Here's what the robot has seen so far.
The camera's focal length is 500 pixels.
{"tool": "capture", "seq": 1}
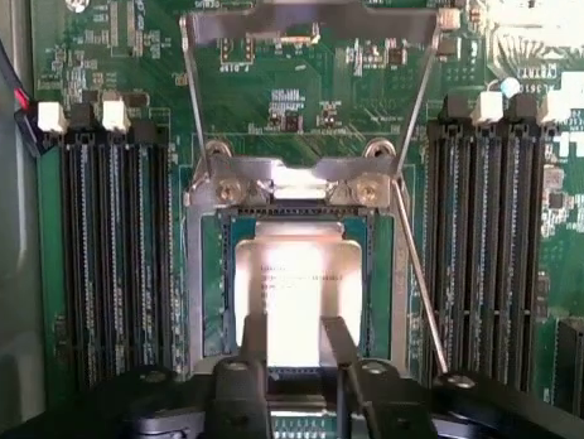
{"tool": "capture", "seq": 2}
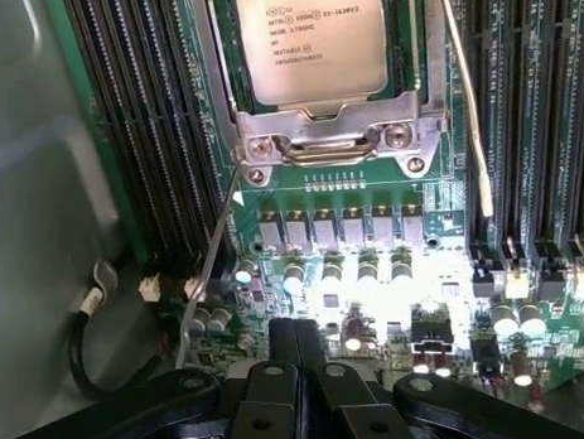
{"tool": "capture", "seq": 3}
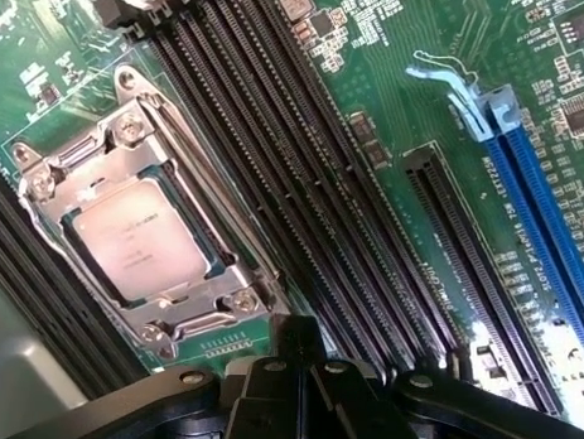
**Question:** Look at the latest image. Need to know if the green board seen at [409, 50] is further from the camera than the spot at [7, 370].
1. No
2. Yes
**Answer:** 1. No

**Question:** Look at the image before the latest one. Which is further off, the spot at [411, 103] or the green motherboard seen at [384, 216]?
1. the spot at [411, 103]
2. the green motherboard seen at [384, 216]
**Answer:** 2. the green motherboard seen at [384, 216]

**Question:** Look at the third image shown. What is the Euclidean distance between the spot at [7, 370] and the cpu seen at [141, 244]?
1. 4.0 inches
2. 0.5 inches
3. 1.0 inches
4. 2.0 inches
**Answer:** 1. 4.0 inches

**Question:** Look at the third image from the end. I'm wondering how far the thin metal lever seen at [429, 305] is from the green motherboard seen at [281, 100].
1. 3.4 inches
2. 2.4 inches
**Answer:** 1. 3.4 inches

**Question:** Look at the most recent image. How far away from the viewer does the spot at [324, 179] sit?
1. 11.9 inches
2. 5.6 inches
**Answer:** 2. 5.6 inches

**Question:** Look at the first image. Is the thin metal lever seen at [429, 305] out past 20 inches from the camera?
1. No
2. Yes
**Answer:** 1. No

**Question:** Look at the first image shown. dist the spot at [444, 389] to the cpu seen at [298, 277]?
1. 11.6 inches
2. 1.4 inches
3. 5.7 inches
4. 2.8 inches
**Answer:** 4. 2.8 inches

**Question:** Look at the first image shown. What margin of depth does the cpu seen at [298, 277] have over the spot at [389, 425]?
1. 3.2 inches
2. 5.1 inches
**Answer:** 1. 3.2 inches

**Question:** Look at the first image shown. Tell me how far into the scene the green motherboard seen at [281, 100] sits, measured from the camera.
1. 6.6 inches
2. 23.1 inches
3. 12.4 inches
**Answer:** 1. 6.6 inches

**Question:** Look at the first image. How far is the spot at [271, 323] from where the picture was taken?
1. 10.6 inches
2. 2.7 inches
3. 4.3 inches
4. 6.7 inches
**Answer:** 4. 6.7 inches

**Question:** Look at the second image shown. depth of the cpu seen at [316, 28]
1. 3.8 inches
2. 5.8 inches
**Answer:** 2. 5.8 inches

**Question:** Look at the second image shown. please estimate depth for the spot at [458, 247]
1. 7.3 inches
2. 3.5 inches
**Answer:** 1. 7.3 inches

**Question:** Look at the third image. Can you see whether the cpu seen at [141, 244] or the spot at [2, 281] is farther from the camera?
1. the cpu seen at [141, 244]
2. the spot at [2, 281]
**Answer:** 2. the spot at [2, 281]

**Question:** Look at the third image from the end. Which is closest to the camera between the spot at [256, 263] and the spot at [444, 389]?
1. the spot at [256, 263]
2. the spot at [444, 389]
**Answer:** 2. the spot at [444, 389]

